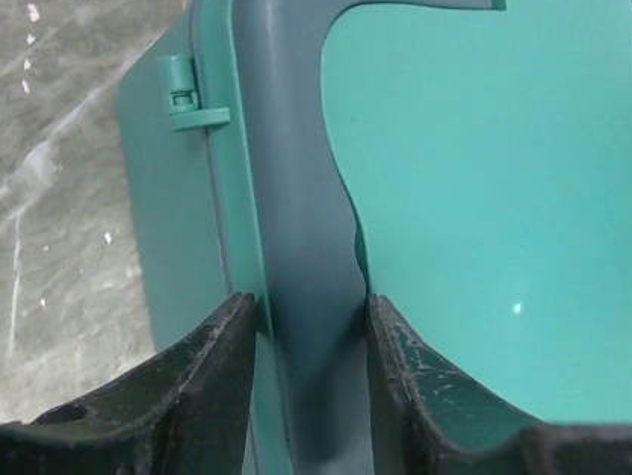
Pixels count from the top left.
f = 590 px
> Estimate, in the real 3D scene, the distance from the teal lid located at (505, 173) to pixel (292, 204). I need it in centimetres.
Estimated: 6.9 cm.
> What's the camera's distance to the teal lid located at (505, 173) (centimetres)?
Estimated at 17.0 cm.
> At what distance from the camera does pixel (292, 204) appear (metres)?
It's about 0.138 m away.
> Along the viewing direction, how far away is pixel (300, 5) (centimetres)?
Around 13.5 cm.
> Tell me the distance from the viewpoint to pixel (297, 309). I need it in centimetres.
Maybe 14.1 cm.
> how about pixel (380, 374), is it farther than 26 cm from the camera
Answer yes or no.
no
